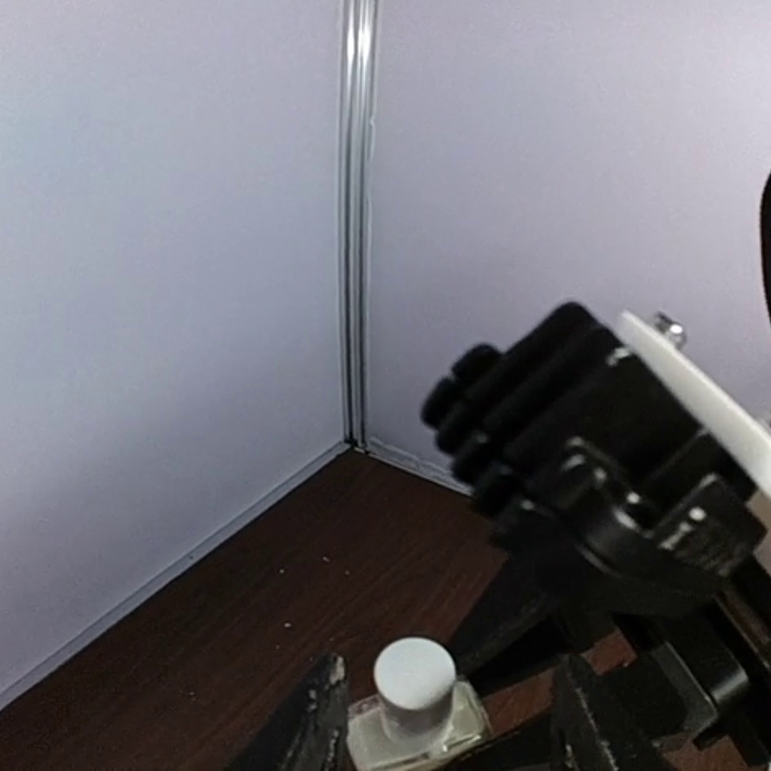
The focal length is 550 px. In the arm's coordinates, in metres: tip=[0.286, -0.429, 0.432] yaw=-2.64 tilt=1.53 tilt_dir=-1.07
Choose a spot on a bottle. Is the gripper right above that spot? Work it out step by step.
Bottle: pixel (416, 713)
Spot straight below the gripper: (451, 680)
Offset right in the picture ≈ -0.006 m
Offset up in the picture ≈ -0.003 m
Picture right, in the arm's axes = (cos(yaw), sin(yaw)) = (cos(-2.64), sin(-2.64)) = (-0.877, -0.481)
Picture up, in the arm's axes = (-sin(yaw), cos(yaw)) = (0.481, -0.877)
Move = offset right × picture right + offset up × picture up = -0.006 × (-0.877, -0.481) + (-0.003) × (0.481, -0.877) = (0.004, 0.006) m
Target = tip + move = (0.286, -0.429) + (0.004, 0.006) = (0.290, -0.423) m
Length of the move = √(0.004² + 0.006²) = 0.007 m
Lined up (within 0.02 m)? 0.007 < 0.02, so yes
